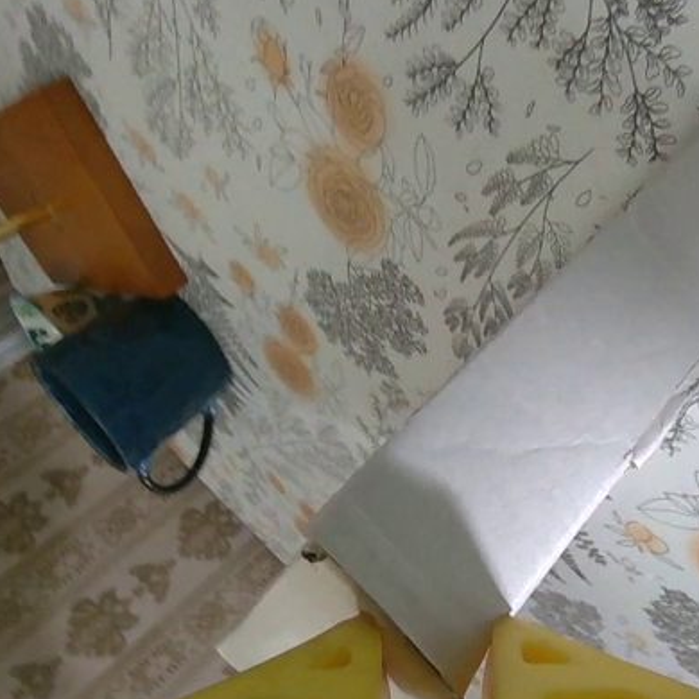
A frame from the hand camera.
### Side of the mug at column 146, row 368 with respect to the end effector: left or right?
left

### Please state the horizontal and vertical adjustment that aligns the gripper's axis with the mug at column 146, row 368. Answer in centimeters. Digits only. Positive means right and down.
(-16.4, 9.0)

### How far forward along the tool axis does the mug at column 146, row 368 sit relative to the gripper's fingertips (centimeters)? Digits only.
30.9

